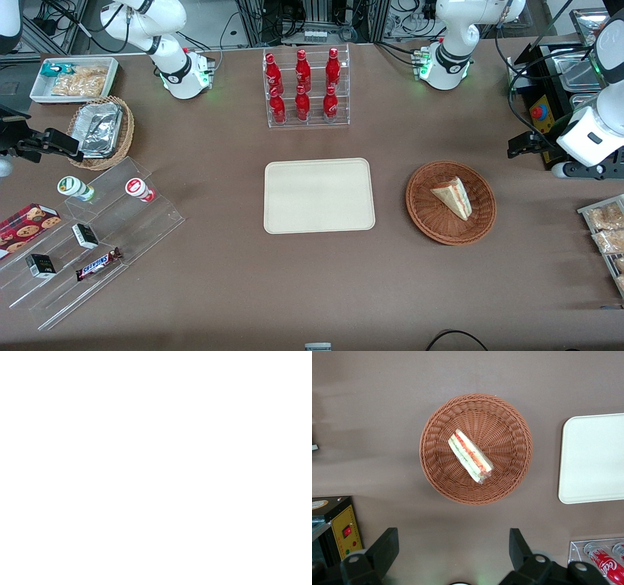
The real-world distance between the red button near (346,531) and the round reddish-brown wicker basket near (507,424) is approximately 0.54 meters.
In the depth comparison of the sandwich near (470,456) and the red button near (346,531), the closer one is the sandwich.
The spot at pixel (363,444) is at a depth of 0.53 meters.
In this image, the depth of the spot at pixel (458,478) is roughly 0.55 meters.
